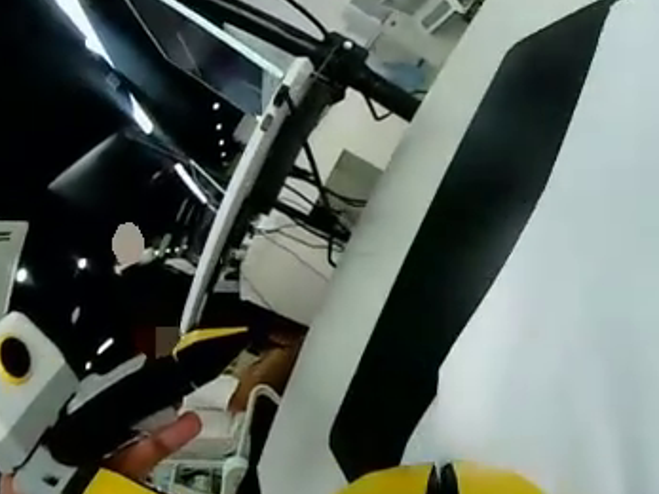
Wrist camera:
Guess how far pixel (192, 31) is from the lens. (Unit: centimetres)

~33.9cm

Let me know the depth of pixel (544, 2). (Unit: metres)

~0.258m

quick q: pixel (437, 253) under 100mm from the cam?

No

